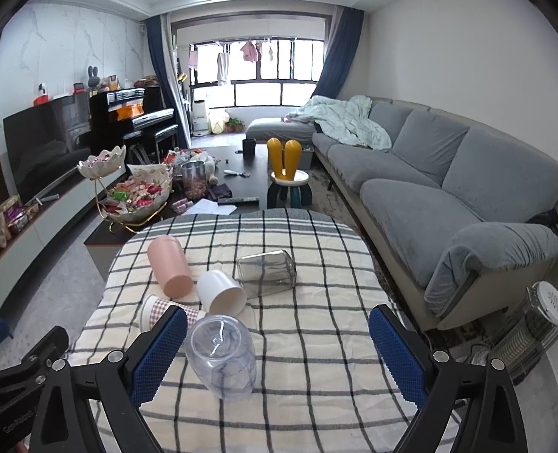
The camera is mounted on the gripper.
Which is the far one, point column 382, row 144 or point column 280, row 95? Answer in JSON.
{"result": "point column 280, row 95"}

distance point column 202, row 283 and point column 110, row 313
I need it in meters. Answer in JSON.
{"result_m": 0.21}

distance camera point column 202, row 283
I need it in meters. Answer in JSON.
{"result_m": 0.34}

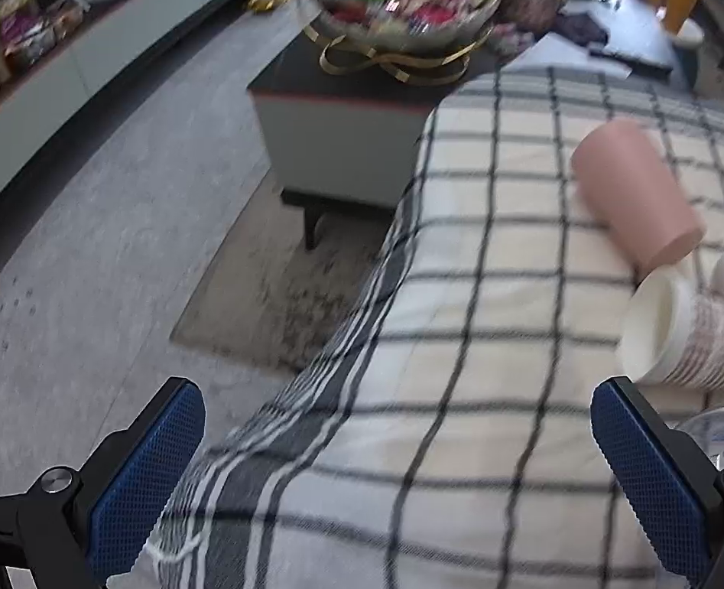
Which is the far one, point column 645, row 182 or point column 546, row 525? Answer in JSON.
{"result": "point column 645, row 182"}

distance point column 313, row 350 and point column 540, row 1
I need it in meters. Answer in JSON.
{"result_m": 0.75}

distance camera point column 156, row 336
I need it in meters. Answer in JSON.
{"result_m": 0.91}

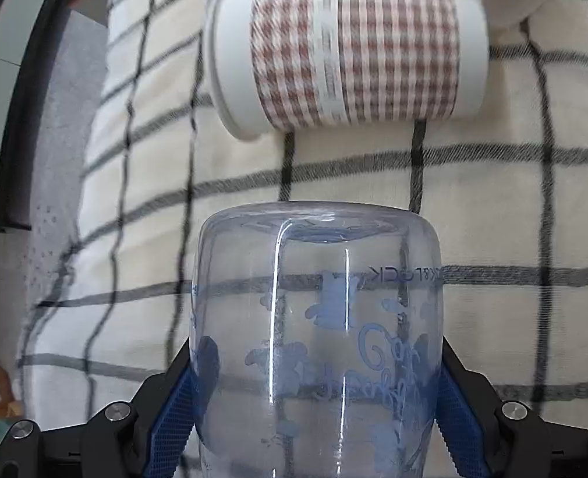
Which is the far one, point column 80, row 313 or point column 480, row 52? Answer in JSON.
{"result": "point column 80, row 313"}

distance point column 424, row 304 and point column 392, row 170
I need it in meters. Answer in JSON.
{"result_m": 0.08}

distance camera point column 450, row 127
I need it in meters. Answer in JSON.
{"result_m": 0.14}

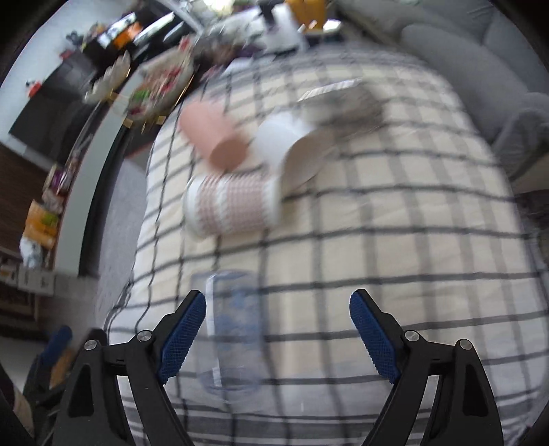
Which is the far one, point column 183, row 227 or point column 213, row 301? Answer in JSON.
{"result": "point column 183, row 227"}

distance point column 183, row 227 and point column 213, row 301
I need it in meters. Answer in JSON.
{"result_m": 0.11}

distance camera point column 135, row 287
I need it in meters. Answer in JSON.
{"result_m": 0.27}

